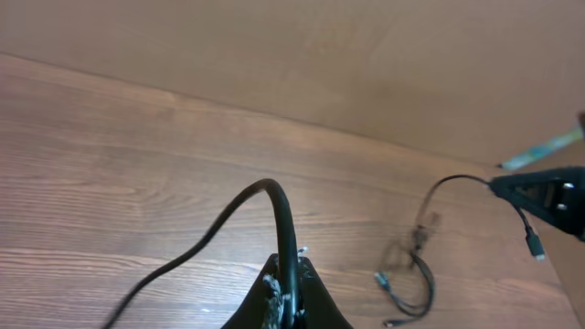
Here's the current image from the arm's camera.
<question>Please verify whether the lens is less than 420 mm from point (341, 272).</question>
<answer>nope</answer>
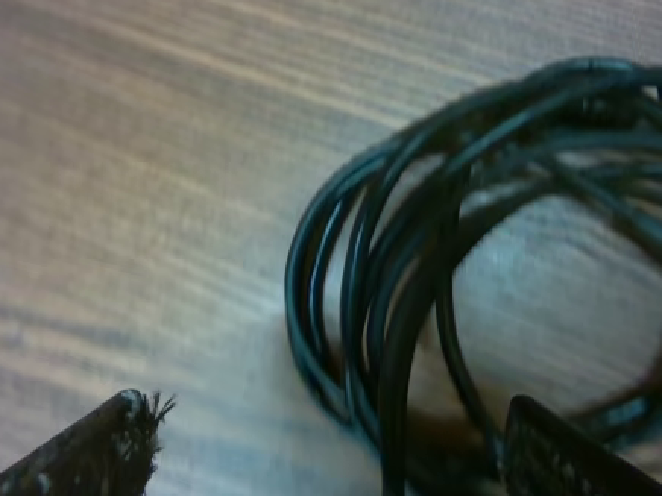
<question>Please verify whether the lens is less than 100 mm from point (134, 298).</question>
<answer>nope</answer>
